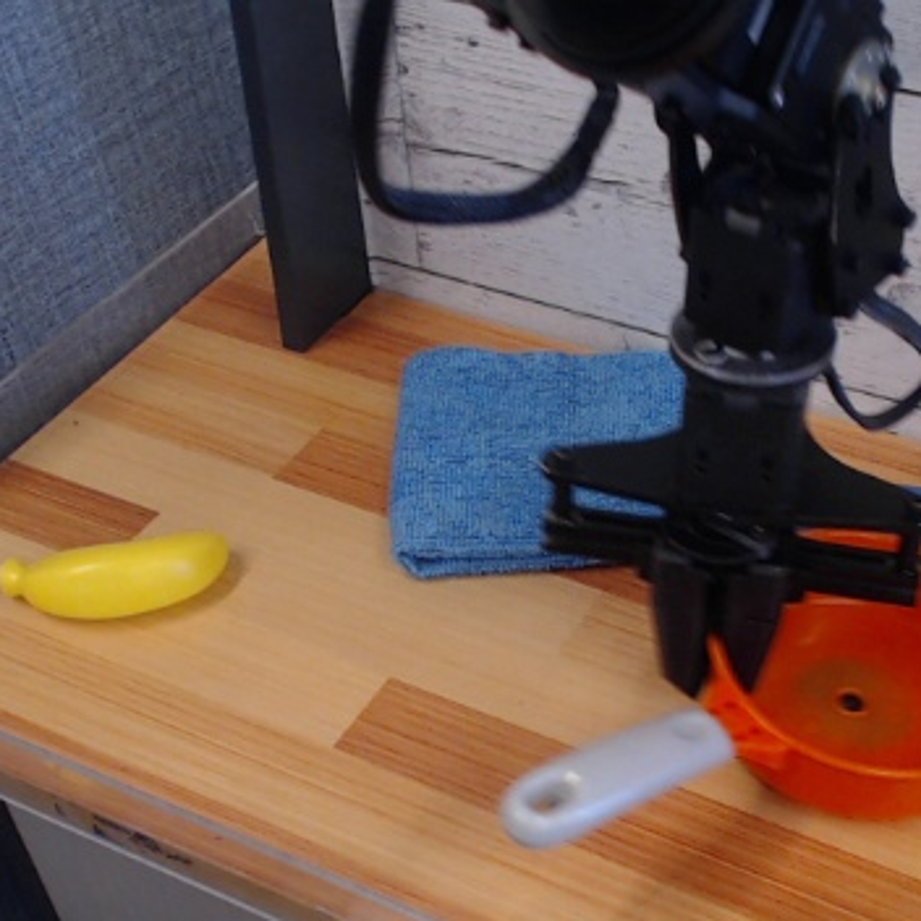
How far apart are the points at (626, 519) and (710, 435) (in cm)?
4.6
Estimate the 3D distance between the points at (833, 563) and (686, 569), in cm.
3.9
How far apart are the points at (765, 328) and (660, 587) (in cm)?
8.2
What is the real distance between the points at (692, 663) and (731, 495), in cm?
5.7
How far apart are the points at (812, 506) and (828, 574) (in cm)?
2.3
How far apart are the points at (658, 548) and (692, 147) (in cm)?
10.3
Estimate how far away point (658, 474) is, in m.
0.413
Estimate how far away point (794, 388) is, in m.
0.372
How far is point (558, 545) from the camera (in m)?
0.430
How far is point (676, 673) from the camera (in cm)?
44.1
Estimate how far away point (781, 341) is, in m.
0.366
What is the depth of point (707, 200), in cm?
35.9
